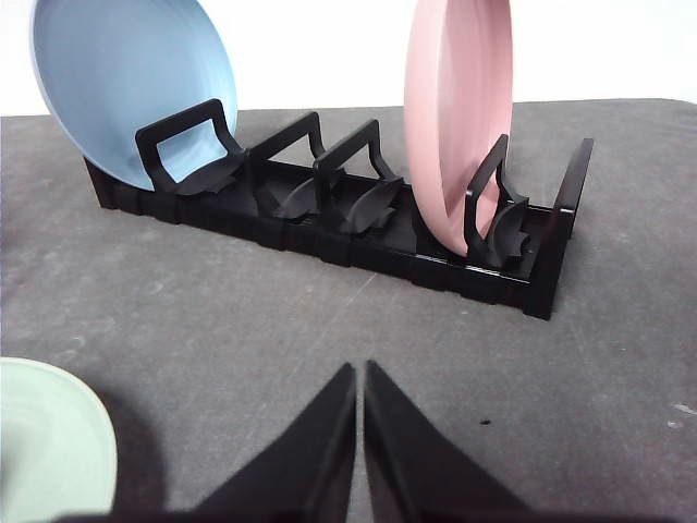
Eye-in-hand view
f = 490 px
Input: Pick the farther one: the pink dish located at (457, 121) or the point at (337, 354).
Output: pink dish located at (457, 121)
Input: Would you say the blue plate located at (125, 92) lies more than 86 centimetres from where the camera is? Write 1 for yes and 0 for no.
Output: 0
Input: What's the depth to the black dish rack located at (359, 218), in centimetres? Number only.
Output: 39
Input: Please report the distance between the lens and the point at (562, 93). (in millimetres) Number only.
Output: 688
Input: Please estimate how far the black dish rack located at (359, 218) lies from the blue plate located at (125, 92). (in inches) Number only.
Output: 9
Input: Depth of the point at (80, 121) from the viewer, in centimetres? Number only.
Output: 39
